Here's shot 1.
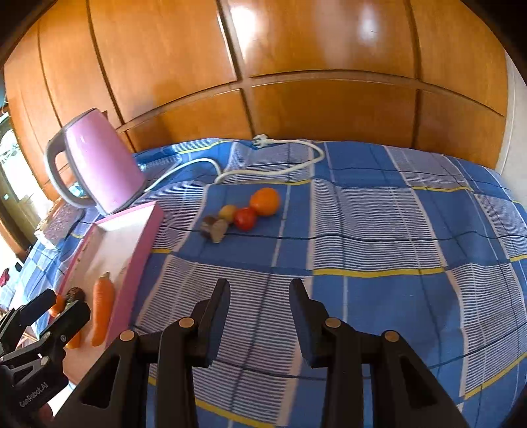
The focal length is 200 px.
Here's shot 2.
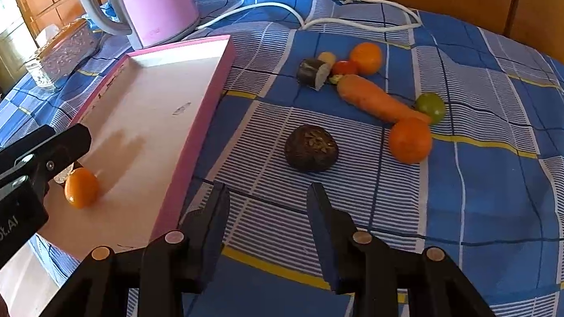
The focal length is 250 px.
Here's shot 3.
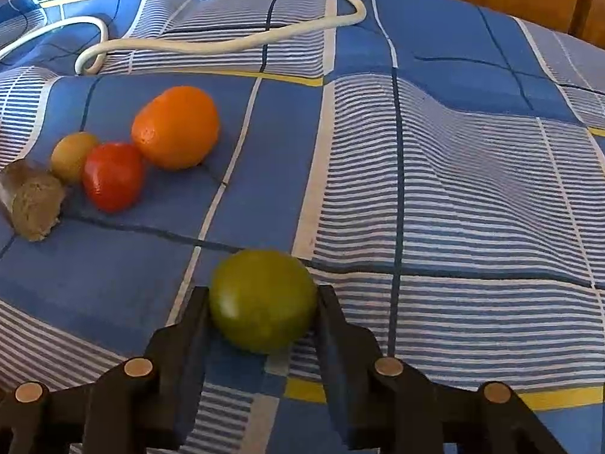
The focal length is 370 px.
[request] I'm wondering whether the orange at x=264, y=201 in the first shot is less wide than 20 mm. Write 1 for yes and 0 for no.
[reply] 0
